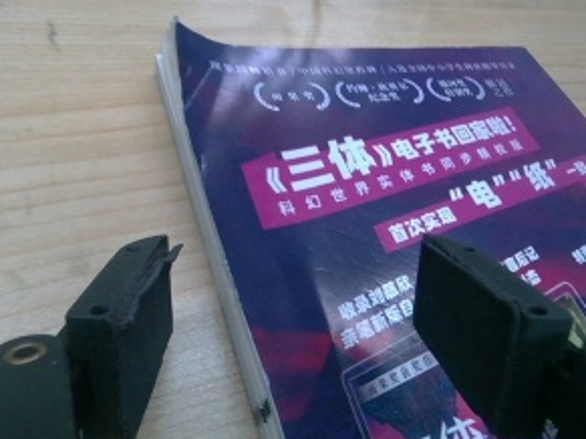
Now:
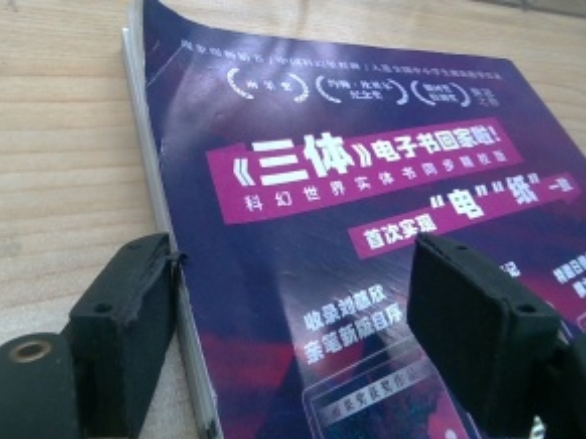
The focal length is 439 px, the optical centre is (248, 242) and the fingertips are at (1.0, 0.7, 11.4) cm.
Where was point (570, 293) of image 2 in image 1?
out of view
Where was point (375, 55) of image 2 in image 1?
[390, 56]
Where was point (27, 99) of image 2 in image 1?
[78, 132]
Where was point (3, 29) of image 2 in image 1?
[49, 69]
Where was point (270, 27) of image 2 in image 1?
[288, 38]
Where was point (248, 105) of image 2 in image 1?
[275, 117]
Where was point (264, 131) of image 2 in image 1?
[292, 140]
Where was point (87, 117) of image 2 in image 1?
[132, 143]
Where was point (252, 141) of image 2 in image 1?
[281, 151]
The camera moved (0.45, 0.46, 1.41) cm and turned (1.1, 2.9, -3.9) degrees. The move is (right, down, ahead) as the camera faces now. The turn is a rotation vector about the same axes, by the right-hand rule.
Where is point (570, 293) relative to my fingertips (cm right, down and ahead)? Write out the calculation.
In image 1: out of view, so can't triangulate
Estimated depth ~ 13.9 cm
Right of the camera = (x - centre x) * depth / focal length = (570 - 248) * 13.9 / 439 = 10.2 cm
Down from the camera = (y - centre y) * depth / focal length = (293 - 242) * 13.9 / 439 = 1.6 cm
Offset = (right, down, depth) - fingertips = (10.2, 1.6, 13.9) - (1.0, 0.7, 11.4) = (9.2, 0.9, 2.5) cm
Would closing now pinch that exact spot? no
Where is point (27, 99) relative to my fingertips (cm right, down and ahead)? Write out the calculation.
In image 1: (78, 132)
Lens distortion: small
Corrected for the turn = (78, 132) rotated by (-1.1, -2.9, 3.9) degrees = (61, 127)
Shift in x = 61 - 27 = 34 px
Pixels from centre = 61 - 248 = -187 px
Depth = (focal length * move right - pixels from centre * move ahead) / shift = (439 * 0.45 - (-187) * 1.41) / 34 = (197.55 - (-263.67)) / 34 = 461.22 / 34 = 13.6 cm
Right of the camera = (x - centre x) * depth / focal length = (27 - 248) * 13.6 / 439 = -6.8 cm
Down from the camera = (y - centre y) * depth / focal length = (99 - 242) * 13.6 / 439 = -4.4 cm
Offset = (right, down, depth) - fingertips = (-6.8, -4.4, 13.6) - (1.0, 0.7, 11.4) = (-7.8, -5.1, 2.2) cm
Would closing now pinch that exact spot? no
